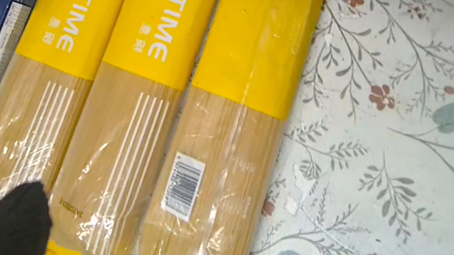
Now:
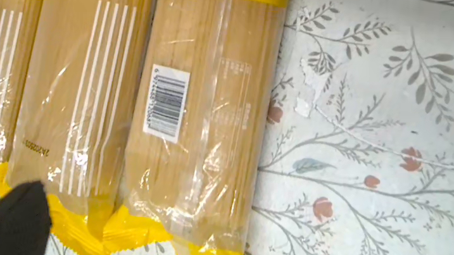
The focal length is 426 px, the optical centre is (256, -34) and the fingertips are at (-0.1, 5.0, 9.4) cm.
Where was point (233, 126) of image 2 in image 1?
[235, 214]
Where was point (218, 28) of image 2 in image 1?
[232, 131]
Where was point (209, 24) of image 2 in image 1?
[225, 126]
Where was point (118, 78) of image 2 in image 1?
[146, 159]
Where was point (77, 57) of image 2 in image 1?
[117, 136]
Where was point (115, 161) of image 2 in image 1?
[132, 230]
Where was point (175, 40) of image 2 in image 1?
[196, 134]
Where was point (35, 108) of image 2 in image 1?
[75, 174]
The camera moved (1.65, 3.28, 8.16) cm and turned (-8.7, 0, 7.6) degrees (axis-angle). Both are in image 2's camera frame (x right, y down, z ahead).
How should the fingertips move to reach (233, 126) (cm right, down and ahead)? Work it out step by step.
In image 1: (235, 214)
Lens distortion: small, but non-square pixels can throw off triangulation
Depth ≈ 23.7 cm
Right of the camera ≈ -1.3 cm
Down from the camera ≈ 8.4 cm
From the fingertips = (right, down, depth) - fingertips = (-1.3, 8.4, 23.7) - (-0.1, 5.0, 9.4) = (-1.2, 3.4, 14.3) cm
Would closing now pinch that exact spot? no
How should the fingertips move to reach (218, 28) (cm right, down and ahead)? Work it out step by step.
In image 1: (232, 131)
Lens distortion: small, but non-square pixels can throw off triangulation
Depth ≈ 24.7 cm
Right of the camera ≈ -2.2 cm
Down from the camera ≈ 3.4 cm
From the fingertips = (right, down, depth) - fingertips = (-2.2, 3.4, 24.7) - (-0.1, 5.0, 9.4) = (-2.1, -1.6, 15.3) cm
Would closing now pinch that exact spot? no
